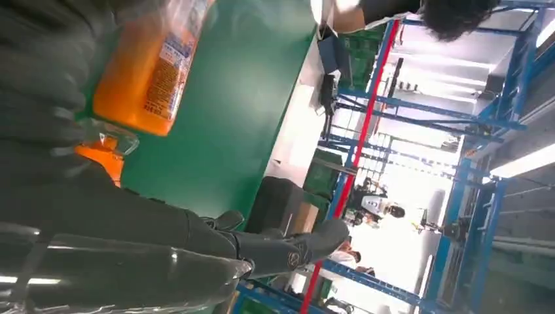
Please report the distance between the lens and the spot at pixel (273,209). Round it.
85 cm
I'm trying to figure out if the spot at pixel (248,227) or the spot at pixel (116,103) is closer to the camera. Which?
the spot at pixel (116,103)
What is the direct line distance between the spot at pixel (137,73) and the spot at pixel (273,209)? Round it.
62 cm
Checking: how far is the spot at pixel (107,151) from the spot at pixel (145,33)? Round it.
13 cm
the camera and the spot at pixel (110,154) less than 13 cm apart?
no
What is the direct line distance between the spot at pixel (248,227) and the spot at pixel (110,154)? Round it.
58 cm
